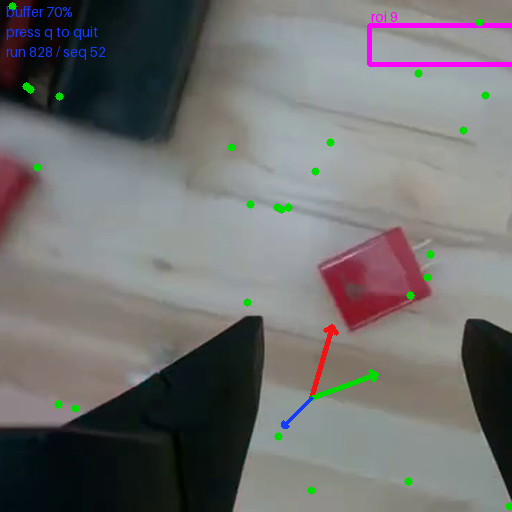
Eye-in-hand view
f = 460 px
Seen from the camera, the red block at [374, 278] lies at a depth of 10.8 inches.
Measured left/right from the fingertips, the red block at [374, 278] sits 0.8 inches right.
